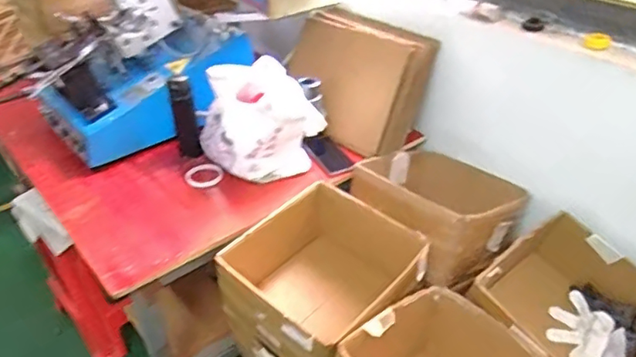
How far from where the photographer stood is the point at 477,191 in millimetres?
1484

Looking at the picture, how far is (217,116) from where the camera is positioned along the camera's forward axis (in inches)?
51.67

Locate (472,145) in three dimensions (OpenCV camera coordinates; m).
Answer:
(0.405, -0.087, 1.424)

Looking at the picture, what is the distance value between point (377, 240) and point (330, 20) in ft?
2.09

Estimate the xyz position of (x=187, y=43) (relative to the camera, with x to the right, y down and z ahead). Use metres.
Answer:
(-0.355, -0.367, 1.498)

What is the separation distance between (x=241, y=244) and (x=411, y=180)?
59.8 centimetres

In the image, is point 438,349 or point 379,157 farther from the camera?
point 379,157

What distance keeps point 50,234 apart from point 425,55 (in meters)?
1.14

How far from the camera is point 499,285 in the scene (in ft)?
4.09

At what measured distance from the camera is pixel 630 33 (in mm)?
1069

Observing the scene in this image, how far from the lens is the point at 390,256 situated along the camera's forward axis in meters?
1.31

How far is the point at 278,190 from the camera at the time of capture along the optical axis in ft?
4.27

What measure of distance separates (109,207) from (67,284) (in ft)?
1.28

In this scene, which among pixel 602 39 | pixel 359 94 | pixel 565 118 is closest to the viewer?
pixel 602 39

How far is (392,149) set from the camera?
138.3 cm

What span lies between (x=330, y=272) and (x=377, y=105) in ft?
1.40

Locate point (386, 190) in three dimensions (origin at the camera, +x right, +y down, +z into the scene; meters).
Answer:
(0.160, 0.027, 1.275)

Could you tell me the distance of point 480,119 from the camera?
1380 mm

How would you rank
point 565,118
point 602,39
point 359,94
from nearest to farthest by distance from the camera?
1. point 602,39
2. point 565,118
3. point 359,94

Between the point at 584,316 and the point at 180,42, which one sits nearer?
the point at 584,316

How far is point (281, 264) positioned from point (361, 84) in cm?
48.4

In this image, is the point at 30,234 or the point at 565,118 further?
the point at 30,234

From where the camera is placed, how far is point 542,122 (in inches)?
50.62
